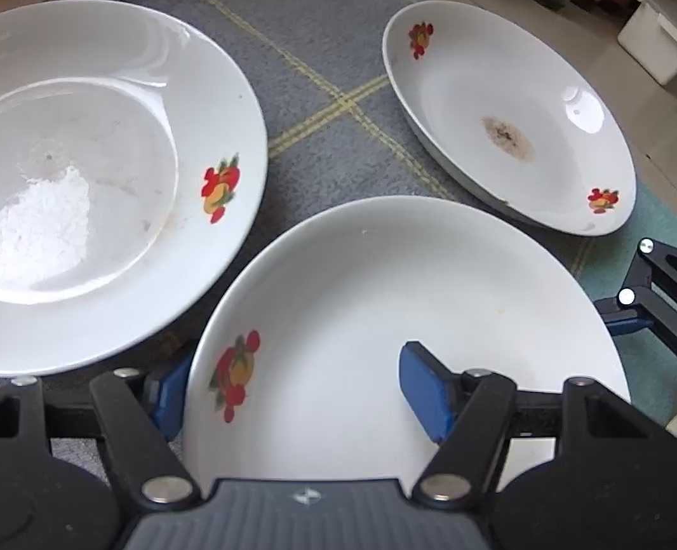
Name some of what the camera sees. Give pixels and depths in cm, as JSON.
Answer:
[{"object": "checked cloth", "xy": [312, 21], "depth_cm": 27.2}, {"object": "stained plate", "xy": [509, 129], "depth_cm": 27.6}, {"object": "worktop", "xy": [655, 117], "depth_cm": 40.4}]

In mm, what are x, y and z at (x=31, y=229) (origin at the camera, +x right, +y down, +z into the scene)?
(-121, -16, 158)

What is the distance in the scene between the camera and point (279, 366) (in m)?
0.154

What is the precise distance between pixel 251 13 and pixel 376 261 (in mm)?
190

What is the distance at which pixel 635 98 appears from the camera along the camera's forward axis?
402 millimetres

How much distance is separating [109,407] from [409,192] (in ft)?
0.597

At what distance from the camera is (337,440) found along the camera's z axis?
155 mm

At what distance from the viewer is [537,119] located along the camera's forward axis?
0.957 ft

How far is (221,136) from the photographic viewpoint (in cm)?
18.4

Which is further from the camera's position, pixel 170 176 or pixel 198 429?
pixel 170 176

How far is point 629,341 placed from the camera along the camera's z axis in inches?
9.52

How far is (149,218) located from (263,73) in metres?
0.110

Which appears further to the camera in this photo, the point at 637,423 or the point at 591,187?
the point at 591,187

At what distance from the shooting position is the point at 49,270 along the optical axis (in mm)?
155

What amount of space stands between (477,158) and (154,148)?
17.2 cm

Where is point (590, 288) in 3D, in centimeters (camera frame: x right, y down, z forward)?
(14.6, 1.0, 24.7)

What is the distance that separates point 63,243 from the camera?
16.1 cm

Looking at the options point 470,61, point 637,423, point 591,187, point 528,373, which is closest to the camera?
point 637,423
